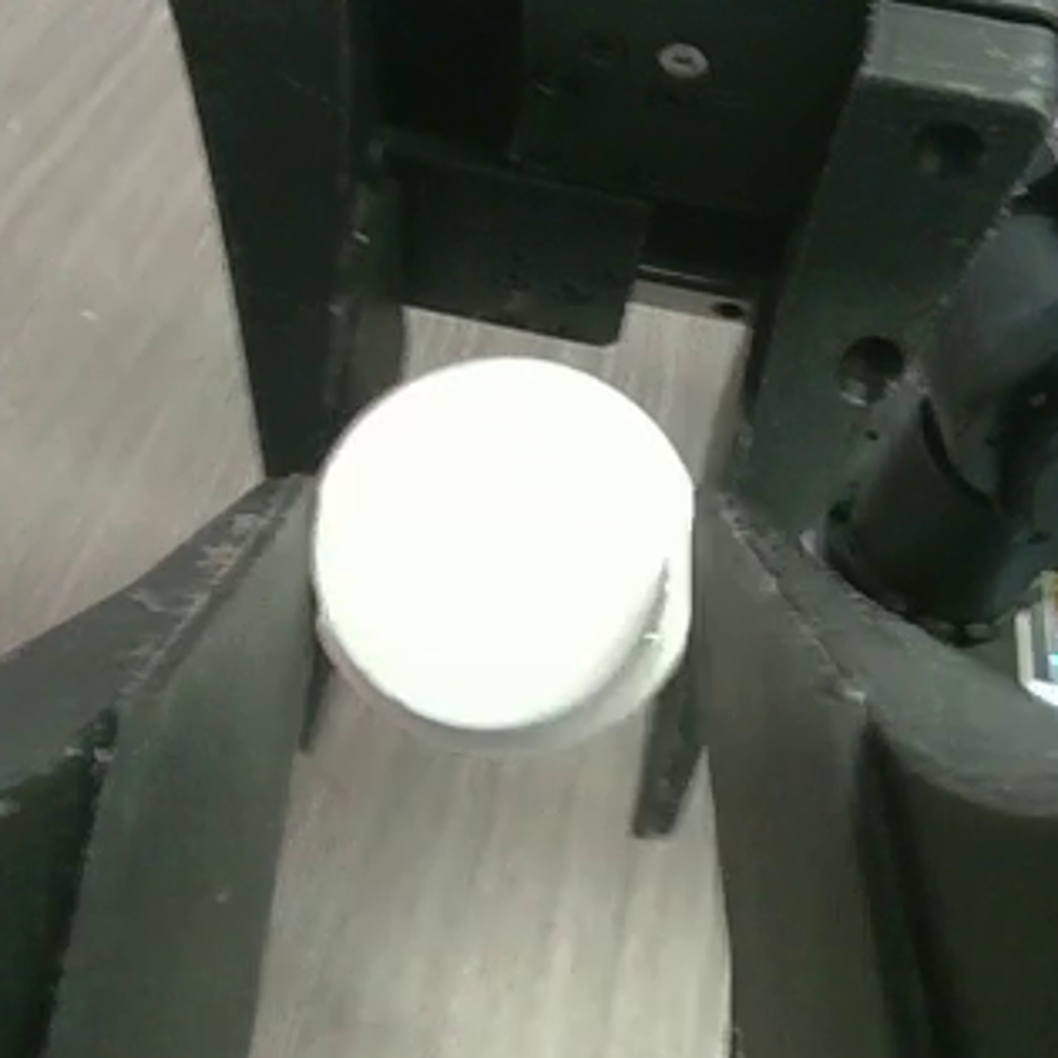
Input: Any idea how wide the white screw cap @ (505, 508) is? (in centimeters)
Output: 3.9
